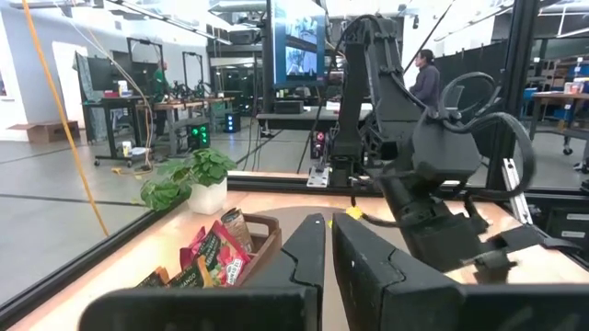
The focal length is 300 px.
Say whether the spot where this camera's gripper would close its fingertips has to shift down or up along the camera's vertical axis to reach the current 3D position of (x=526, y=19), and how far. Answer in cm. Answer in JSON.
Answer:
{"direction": "up", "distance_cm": 31.7}

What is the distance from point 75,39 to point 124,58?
1019 millimetres

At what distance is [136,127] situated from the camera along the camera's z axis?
4261mm

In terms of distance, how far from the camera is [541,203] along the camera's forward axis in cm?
66.8

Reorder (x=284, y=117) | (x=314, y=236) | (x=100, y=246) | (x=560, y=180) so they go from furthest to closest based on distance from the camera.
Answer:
(x=560, y=180)
(x=284, y=117)
(x=100, y=246)
(x=314, y=236)

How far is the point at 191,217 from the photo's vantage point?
2.002 feet

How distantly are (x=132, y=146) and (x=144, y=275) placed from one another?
15.060 ft

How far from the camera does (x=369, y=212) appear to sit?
2.070ft

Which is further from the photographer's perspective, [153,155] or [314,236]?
[153,155]

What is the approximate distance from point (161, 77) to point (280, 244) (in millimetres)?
4610

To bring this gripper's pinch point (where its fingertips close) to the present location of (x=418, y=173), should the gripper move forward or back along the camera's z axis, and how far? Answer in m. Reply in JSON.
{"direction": "forward", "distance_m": 0.180}

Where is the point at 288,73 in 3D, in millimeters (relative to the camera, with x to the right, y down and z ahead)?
(-37, -408, 1277)

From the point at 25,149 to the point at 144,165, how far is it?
7.251ft

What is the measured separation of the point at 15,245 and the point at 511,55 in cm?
293.8

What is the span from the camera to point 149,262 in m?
0.454

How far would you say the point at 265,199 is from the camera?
0.704 metres

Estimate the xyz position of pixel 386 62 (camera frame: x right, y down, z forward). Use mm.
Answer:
(132, -156, 441)

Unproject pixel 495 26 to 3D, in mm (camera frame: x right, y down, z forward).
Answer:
(2463, -1765, 3658)

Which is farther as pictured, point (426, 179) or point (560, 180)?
point (560, 180)

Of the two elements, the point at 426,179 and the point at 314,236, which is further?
the point at 426,179

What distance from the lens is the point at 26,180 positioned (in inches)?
136.33

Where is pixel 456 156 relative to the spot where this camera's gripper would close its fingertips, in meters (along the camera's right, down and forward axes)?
(0.143, -0.030, 0.174)

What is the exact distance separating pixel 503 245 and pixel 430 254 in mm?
84

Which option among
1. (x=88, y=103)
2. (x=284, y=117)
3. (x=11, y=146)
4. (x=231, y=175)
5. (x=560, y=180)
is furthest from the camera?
(x=11, y=146)

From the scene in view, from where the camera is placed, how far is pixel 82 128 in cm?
474.2

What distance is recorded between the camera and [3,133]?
4.564m

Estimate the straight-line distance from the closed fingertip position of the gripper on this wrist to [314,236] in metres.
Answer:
0.028
